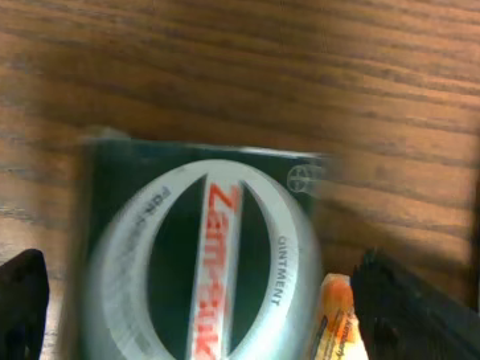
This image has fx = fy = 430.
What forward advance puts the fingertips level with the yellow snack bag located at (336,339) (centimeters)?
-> 0.9 cm
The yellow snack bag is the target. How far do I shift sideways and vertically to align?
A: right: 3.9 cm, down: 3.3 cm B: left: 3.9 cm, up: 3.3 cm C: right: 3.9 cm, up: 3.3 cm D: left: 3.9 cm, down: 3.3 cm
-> A
